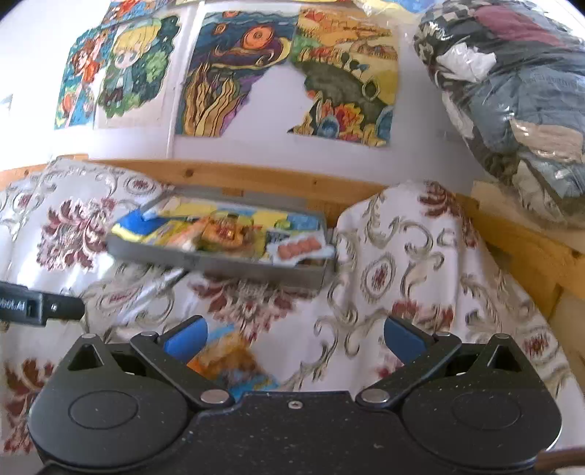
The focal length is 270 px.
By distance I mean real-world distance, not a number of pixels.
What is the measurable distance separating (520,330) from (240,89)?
28.05 inches

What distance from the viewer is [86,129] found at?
601 millimetres

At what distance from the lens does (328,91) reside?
0.561m

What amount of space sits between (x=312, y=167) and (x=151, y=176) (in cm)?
38.9

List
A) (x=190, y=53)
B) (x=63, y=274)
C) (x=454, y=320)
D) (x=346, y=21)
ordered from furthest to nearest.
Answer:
(x=190, y=53) > (x=346, y=21) > (x=63, y=274) > (x=454, y=320)

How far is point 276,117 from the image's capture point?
1.936 ft

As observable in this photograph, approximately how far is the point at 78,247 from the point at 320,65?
635 millimetres

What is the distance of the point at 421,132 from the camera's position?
57.4 centimetres

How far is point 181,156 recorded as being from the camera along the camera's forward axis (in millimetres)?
626

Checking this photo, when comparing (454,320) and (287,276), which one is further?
(287,276)

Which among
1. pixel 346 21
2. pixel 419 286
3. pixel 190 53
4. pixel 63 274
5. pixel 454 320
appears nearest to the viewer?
pixel 454 320

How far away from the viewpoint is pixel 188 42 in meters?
0.526

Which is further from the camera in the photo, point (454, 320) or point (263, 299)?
point (263, 299)

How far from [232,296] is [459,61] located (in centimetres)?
50.5

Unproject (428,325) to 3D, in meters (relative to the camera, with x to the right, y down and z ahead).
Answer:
(0.130, 0.072, 0.238)

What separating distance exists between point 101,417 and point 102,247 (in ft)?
1.463

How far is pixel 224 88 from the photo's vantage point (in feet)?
1.865

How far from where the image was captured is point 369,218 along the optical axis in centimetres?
45.1

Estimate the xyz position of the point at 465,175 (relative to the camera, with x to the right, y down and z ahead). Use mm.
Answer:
(441, -197, 591)

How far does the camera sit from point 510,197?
0.388m

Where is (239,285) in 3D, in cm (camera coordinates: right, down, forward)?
(-7.5, 4.5, 35.9)

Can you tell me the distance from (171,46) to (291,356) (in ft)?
2.593

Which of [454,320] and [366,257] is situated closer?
[454,320]
